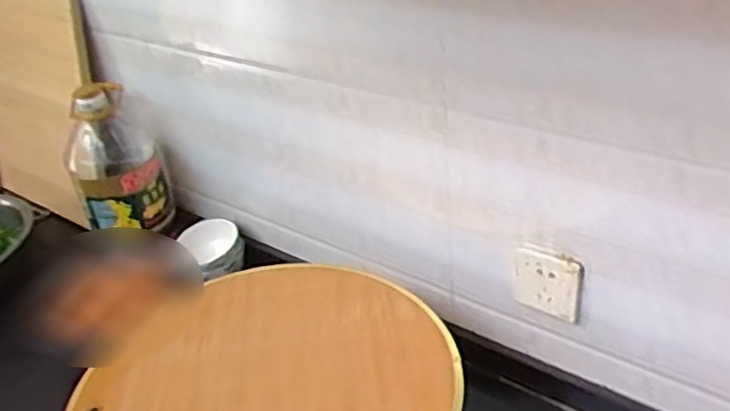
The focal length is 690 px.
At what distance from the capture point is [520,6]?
73.5cm

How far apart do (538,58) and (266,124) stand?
47.9 centimetres

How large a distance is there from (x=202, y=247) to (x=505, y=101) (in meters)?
0.608

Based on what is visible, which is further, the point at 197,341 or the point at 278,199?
the point at 278,199

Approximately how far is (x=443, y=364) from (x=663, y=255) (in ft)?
0.900

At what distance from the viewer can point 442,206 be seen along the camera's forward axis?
96.0 cm

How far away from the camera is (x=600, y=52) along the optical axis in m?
0.706

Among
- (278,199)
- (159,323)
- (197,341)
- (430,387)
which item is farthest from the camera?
(278,199)

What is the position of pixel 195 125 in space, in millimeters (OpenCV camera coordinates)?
(-275, -129, 1112)

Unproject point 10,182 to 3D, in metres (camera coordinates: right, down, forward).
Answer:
(-0.909, -0.059, 1.761)

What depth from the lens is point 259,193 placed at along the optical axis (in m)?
1.167

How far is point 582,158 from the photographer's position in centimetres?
77.4

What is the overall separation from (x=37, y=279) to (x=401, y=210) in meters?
0.623

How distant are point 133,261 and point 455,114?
639 millimetres

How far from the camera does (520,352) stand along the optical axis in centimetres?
97.7

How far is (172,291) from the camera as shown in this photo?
1.039 metres

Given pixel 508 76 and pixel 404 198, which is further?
pixel 404 198

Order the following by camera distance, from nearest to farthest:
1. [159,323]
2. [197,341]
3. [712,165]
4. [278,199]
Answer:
[712,165]
[197,341]
[159,323]
[278,199]

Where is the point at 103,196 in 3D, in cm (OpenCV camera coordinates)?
(-42.8, -1.5, 112.3)

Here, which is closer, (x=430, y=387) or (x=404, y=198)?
(x=430, y=387)

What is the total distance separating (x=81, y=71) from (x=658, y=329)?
1.086m

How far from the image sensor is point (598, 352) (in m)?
0.892

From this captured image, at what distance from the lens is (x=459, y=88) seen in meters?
0.827
